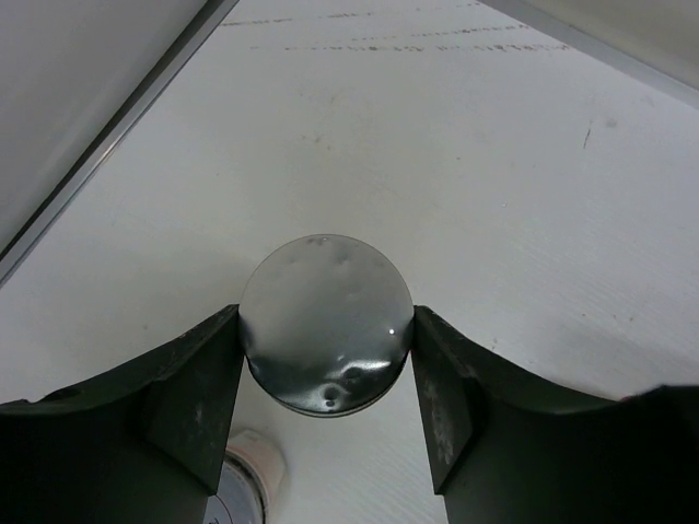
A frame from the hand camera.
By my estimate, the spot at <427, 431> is 12.2 cm from the camera.
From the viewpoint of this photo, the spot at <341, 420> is 26.8 cm away.
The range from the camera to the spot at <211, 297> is 28.7 cm.
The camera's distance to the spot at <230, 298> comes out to 28.7 cm.
